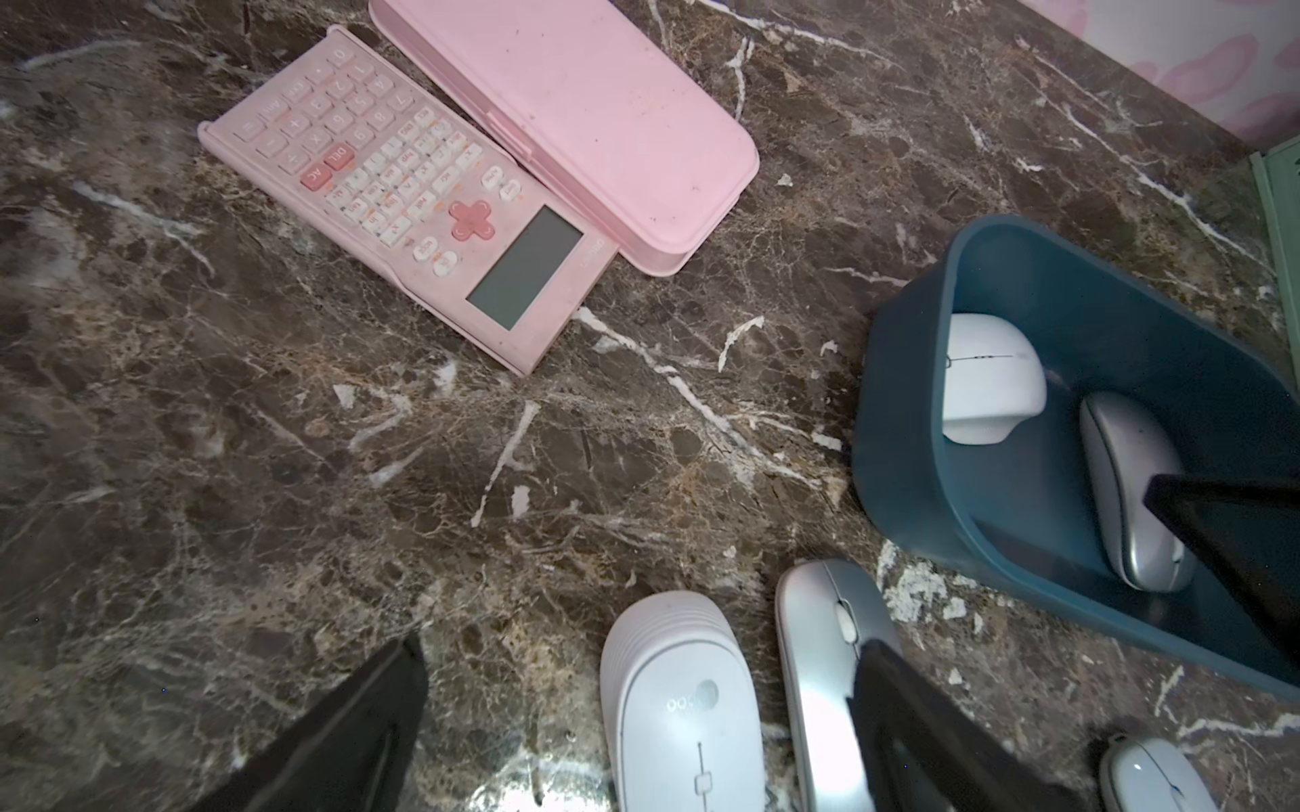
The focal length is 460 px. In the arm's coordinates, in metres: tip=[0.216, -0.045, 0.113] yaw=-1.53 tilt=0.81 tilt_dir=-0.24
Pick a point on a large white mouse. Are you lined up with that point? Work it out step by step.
Large white mouse: pixel (1148, 773)
Where the gripper would land if it went straight down: (569, 608)
Offset right in the picture ≈ 0.286 m
Offset up in the picture ≈ -0.079 m
Picture right, in the arm's axes = (cos(yaw), sin(yaw)) = (cos(-1.53), sin(-1.53)) = (0.041, -0.999)
Picture up, in the arm's axes = (-sin(yaw), cos(yaw)) = (0.999, 0.041)
Move = offset right · picture right + offset up · picture up = 0.286 · (0.041, -0.999) + (-0.079) · (0.999, 0.041) = (-0.067, -0.289) m
Goal = tip + move = (0.216, -0.045) + (-0.067, -0.289) = (0.149, -0.334) m
Length of the move = √((-0.067)² + (-0.289)²) = 0.297 m
Lined up (within 0.02 m)? 0.297 ≥ 0.02, so no
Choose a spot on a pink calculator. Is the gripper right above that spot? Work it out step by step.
Pink calculator: pixel (340, 137)
Where the gripper would land if it went straight down: (569, 608)
Offset right in the picture ≈ -0.108 m
Offset up in the picture ≈ 0.184 m
Picture right, in the arm's axes = (cos(yaw), sin(yaw)) = (cos(-1.53), sin(-1.53)) = (0.041, -0.999)
Picture up, in the arm's axes = (-sin(yaw), cos(yaw)) = (0.999, 0.041)
Move = offset right · picture right + offset up · picture up = -0.108 · (0.041, -0.999) + 0.184 · (0.999, 0.041) = (0.179, 0.115) m
Goal = tip + move = (0.216, -0.045) + (0.179, 0.115) = (0.395, 0.070) m
Length of the move = √(0.179² + 0.115²) = 0.213 m
Lined up (within 0.02 m)? 0.213 ≥ 0.02, so no
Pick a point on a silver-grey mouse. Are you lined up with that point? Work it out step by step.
Silver-grey mouse: pixel (1131, 452)
Where the gripper would land if it went straight down: (569, 608)
Offset right in the picture ≈ 0.314 m
Offset up in the picture ≈ 0.070 m
Picture right, in the arm's axes = (cos(yaw), sin(yaw)) = (cos(-1.53), sin(-1.53)) = (0.041, -0.999)
Picture up, in the arm's axes = (-sin(yaw), cos(yaw)) = (0.999, 0.041)
Move = offset right · picture right + offset up · picture up = 0.314 · (0.041, -0.999) + 0.070 · (0.999, 0.041) = (0.083, -0.311) m
Goal = tip + move = (0.216, -0.045) + (0.083, -0.311) = (0.299, -0.356) m
Length of the move = √(0.083² + (-0.311)²) = 0.322 m
Lined up (within 0.02 m)? 0.322 ≥ 0.02, so no
